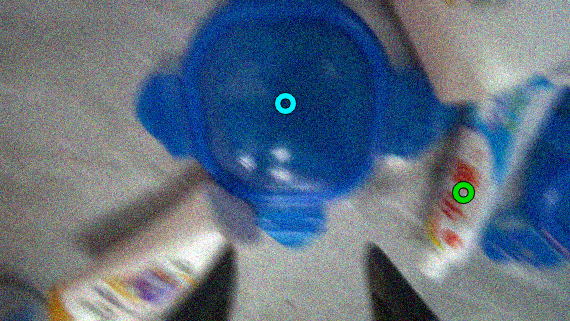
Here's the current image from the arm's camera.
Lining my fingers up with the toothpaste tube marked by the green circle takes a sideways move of 6.6 centimetres right.
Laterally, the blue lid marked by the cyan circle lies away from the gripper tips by 0.7 centimetres left.
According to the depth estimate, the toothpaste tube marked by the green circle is 9.0 centimetres from the camera.
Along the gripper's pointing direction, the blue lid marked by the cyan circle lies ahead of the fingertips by 2.6 centimetres.
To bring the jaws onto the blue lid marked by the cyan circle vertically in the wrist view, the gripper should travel 5.6 centimetres up.
